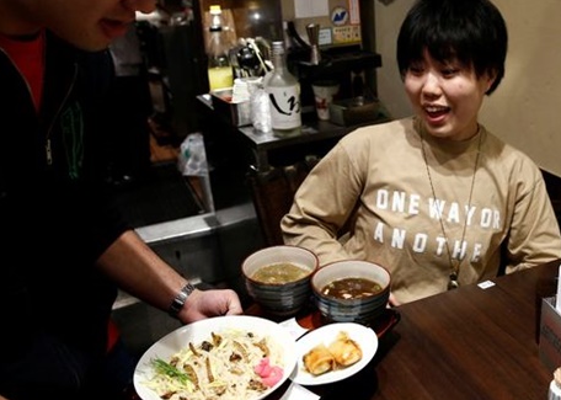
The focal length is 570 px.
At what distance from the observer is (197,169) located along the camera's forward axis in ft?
14.5

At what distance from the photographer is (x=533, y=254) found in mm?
1692

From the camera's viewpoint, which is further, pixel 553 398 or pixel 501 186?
pixel 501 186

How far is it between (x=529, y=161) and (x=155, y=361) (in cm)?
126

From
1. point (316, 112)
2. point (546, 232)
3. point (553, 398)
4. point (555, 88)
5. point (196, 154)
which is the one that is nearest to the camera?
point (553, 398)

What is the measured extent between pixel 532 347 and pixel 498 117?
5.37 feet

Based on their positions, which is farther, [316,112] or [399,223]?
[316,112]

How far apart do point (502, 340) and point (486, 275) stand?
0.57m

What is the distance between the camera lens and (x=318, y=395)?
1089 millimetres

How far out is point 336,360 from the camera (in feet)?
3.74

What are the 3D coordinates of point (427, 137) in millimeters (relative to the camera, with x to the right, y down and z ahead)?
(470, -200, 1816)

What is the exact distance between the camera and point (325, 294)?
1.29 m

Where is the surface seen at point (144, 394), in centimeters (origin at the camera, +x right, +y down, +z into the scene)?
(-26, 38, 111)

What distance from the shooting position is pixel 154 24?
20.1 feet

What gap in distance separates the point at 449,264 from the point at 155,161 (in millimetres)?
4386

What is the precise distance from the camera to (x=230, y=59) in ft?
10.5

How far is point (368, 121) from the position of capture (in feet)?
9.03

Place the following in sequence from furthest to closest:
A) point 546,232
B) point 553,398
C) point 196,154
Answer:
point 196,154, point 546,232, point 553,398

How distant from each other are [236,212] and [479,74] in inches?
74.0

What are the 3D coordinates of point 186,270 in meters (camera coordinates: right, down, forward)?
(-0.61, 0.46, 3.73)

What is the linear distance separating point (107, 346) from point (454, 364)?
2.90ft

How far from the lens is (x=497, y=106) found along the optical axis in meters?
2.61

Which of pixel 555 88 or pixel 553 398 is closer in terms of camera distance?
pixel 553 398
